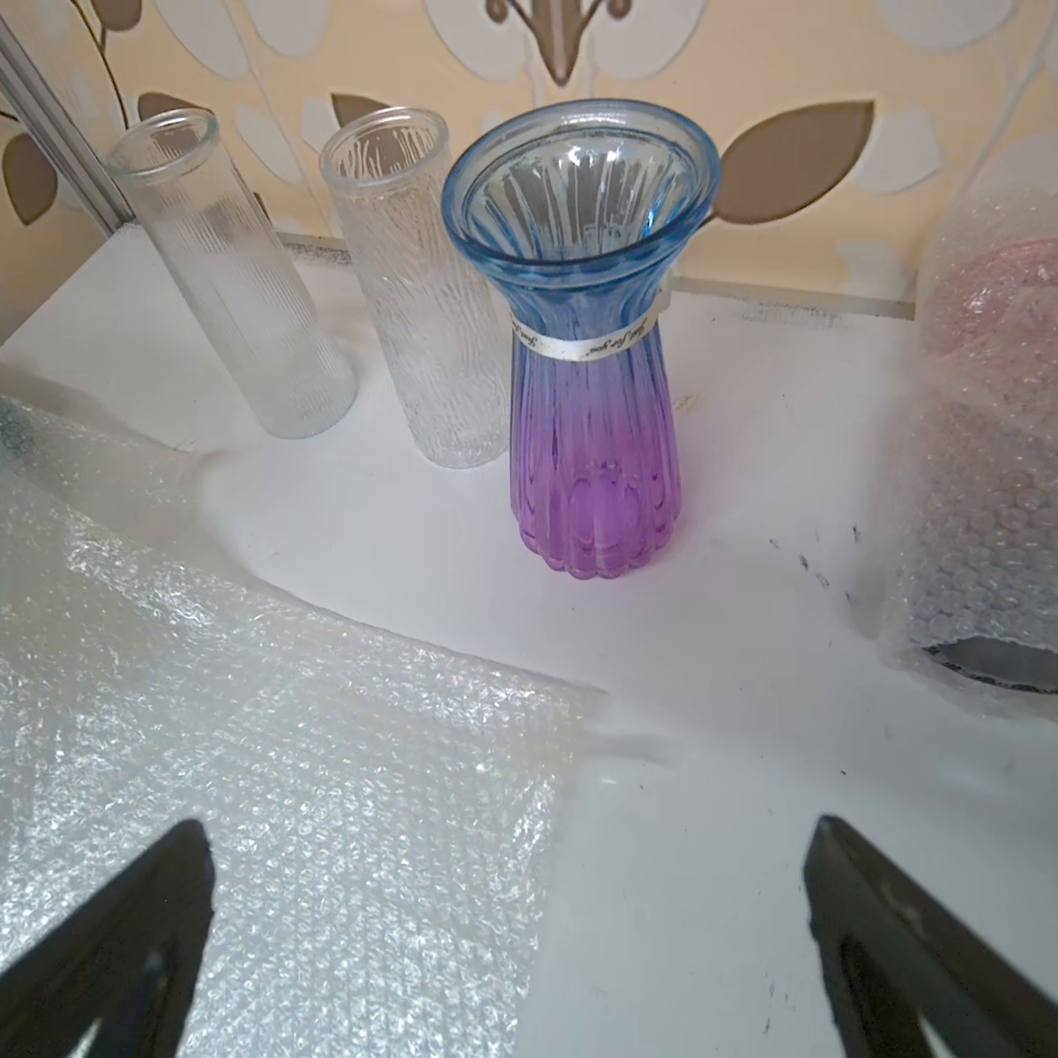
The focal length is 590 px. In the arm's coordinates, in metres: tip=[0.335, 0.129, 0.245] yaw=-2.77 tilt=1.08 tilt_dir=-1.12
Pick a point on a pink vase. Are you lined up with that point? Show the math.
Pink vase: pixel (1031, 477)
Spot straight below the gripper: (572, 929)
Offset right in the picture ≈ 0.214 m
Offset up in the picture ≈ 0.150 m
Picture right, in the arm's axes = (cos(yaw), sin(yaw)) = (cos(-2.77), sin(-2.77)) = (-0.932, -0.363)
Picture up, in the arm's axes = (-sin(yaw), cos(yaw)) = (0.363, -0.932)
Move = offset right × picture right + offset up × picture up = 0.214 × (-0.932, -0.363) + 0.150 × (0.363, -0.932) = (-0.145, -0.217) m
Goal = tip + move = (0.335, 0.129) + (-0.145, -0.217) = (0.190, -0.088) m
Distance to move = √((-0.145)² + (-0.217)²) = 0.261 m
Lined up (within 0.02 m)? 0.261 ≥ 0.02, so no
